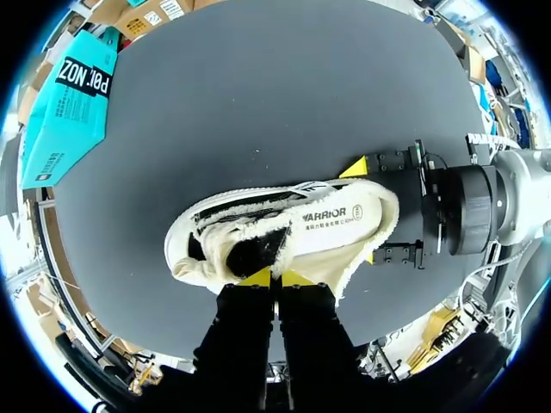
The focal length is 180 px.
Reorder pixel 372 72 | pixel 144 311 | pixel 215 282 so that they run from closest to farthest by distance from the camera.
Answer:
pixel 215 282
pixel 372 72
pixel 144 311

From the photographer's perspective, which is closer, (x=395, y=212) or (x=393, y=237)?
(x=395, y=212)

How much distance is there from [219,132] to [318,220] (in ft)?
0.494

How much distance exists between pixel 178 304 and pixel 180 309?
1.1 centimetres

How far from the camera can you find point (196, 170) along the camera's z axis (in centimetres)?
20.2

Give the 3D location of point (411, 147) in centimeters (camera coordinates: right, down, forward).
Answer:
(13.4, -5.5, 14.0)

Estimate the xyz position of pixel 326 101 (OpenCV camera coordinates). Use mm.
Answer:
(60, -123, 192)

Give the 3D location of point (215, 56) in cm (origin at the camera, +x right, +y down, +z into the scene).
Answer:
(-8.6, -20.4, 18.3)

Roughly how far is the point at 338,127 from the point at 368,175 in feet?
0.226

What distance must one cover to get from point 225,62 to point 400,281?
41.6 cm

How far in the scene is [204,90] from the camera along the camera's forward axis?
190mm

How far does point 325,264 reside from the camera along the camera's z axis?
169 millimetres

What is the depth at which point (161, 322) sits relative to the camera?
230mm

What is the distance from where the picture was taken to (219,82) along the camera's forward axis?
0.619 ft

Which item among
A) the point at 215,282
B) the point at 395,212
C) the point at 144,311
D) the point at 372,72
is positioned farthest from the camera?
the point at 144,311

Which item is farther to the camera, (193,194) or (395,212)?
(193,194)

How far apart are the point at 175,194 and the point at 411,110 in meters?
0.352

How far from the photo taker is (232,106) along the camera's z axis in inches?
7.59

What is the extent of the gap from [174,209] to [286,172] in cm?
14.8

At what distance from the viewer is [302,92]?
7.50 inches

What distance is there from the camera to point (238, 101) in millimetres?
192

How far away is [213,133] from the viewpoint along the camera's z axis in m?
0.197
